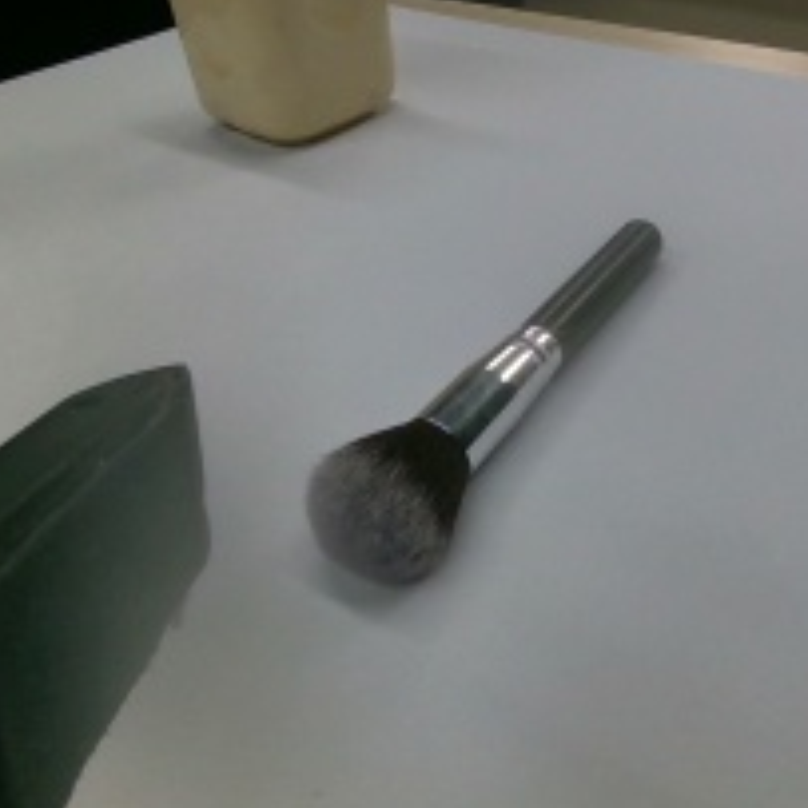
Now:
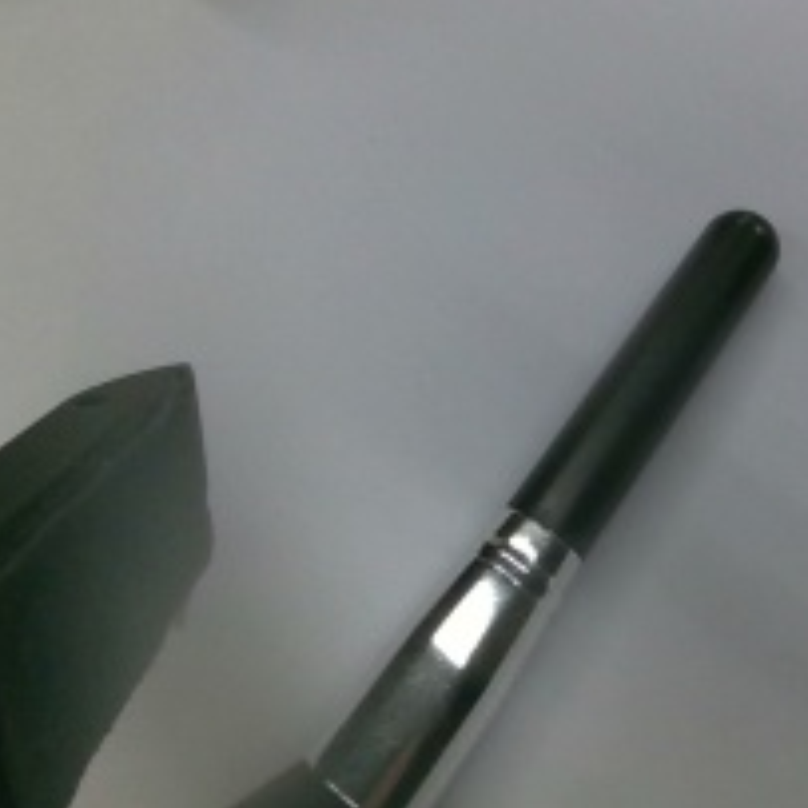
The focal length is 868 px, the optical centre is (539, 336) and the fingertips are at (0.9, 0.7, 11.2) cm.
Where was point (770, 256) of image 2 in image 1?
[657, 239]
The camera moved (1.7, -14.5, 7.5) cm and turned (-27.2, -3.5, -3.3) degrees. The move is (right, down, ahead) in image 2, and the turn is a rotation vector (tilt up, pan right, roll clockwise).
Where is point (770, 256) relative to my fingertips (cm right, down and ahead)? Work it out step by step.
Same point in image 1: (657, 239)
Lens distortion: small
Without the rotation = (657, 239) rotated by (27.2, 3.5, 3.3) degrees = (761, -233)
Disparity in y = -233 - 256 = -489 px
Pixels from centre = -233 - 336 = -569 px
Depth = (focal length * move down - pixels from centre * move ahead) / disparity = (868 * (-14.5) - (-569) * 7.5) / (-489) = (-12586 - (-4267.5)) / (-489) = -8318.5 / (-489) = 17.0 cm
Right of the camera = (x - centre x) * depth / focal length = (770 - 539) * 17.0 / 868 = 4.5 cm
Down from the camera = (y - centre y) * depth / focal length = (256 - 336) * 17.0 / 868 = -1.6 cm
Offset = (right, down, depth) - fingertips = (4.5, -1.6, 17.0) - (0.9, 0.7, 11.2) = (3.6, -2.3, 5.8) cm
Between the fingers? no
